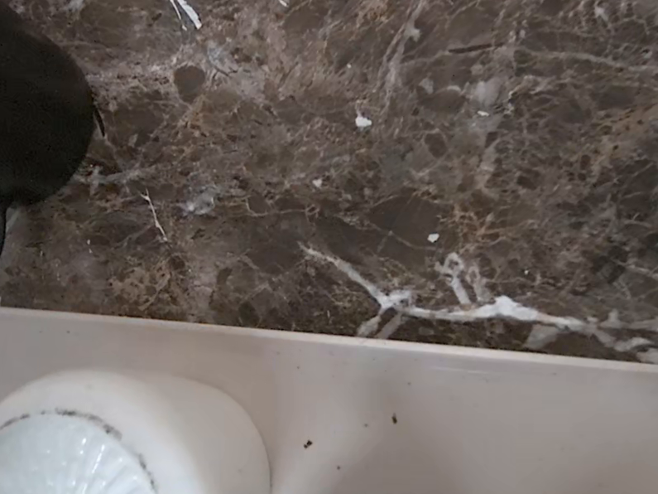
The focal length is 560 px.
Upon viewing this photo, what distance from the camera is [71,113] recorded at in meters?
0.26

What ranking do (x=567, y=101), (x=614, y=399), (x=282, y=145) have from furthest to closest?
(x=282, y=145) > (x=567, y=101) > (x=614, y=399)

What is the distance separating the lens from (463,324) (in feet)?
0.74

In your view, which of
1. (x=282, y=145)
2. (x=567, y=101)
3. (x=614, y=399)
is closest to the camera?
(x=614, y=399)

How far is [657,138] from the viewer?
22.4 cm

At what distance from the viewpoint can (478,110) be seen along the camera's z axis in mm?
239

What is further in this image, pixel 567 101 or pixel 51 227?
pixel 51 227

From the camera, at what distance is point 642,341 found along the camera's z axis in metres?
0.21

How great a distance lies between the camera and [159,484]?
15.1cm

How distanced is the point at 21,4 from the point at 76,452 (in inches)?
9.51

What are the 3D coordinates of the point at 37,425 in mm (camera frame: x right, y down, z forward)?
(-84, 49, 153)

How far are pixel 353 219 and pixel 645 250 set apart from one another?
0.11 metres

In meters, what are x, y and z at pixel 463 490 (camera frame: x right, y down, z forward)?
(0.052, 0.090, 0.213)

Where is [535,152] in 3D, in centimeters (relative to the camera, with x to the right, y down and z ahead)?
(8.3, -3.5, 23.2)

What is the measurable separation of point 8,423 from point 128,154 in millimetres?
145

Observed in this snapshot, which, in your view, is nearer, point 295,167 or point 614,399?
point 614,399

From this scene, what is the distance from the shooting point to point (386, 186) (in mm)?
241

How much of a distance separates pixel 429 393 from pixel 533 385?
1.55 inches

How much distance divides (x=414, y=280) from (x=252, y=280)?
0.07 metres

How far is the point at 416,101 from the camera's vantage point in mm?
245

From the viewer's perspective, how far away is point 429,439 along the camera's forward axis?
21.8cm

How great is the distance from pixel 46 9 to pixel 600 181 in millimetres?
276
